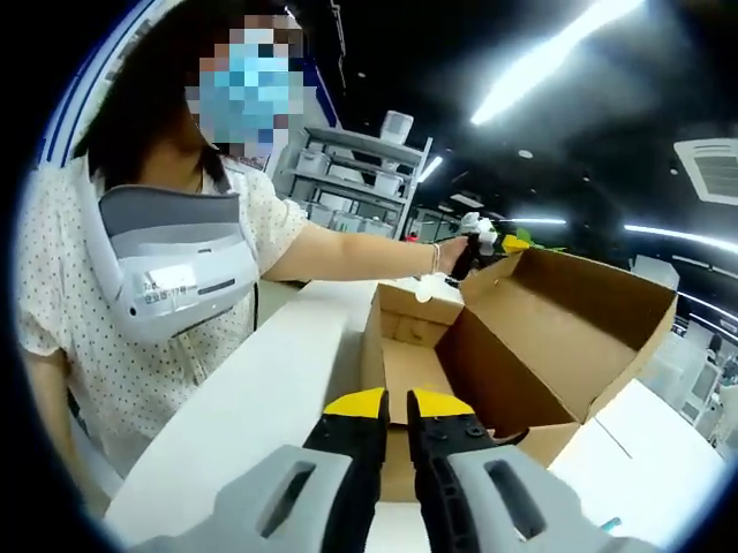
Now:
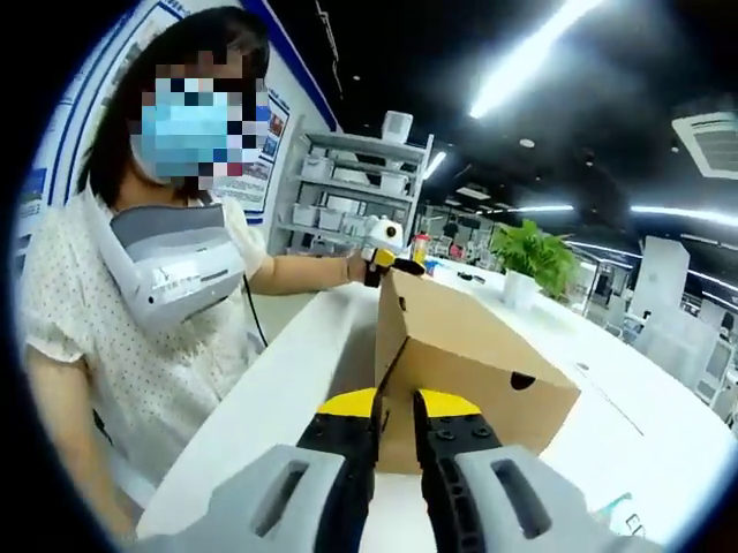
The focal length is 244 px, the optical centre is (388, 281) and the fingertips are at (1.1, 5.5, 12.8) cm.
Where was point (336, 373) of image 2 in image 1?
[330, 380]
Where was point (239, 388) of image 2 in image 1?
[213, 381]
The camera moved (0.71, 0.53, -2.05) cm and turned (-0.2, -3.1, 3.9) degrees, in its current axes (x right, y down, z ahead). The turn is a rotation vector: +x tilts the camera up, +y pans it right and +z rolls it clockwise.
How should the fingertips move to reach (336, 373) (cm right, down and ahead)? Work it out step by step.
In image 1: (330, 380)
Lens distortion: too large to triangulate
Estimated depth ≈ 27.1 cm
Right of the camera ≈ -6.2 cm
Down from the camera ≈ 11.1 cm
From the fingertips = (right, down, depth) - fingertips = (-6.2, 11.1, 27.1) - (1.1, 5.5, 12.8) = (-7.3, 5.6, 14.3) cm
Would closing now pinch that exact spot? no
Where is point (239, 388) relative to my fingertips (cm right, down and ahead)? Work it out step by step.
In image 1: (213, 381)
Lens distortion: too large to triangulate
Estimated depth ≈ 19.2 cm
Right of the camera ≈ -14.9 cm
Down from the camera ≈ 10.8 cm
From the fingertips = (right, down, depth) - fingertips = (-14.9, 10.8, 19.2) - (1.1, 5.5, 12.8) = (-16.0, 5.3, 6.4) cm
Would closing now pinch that exact spot? no
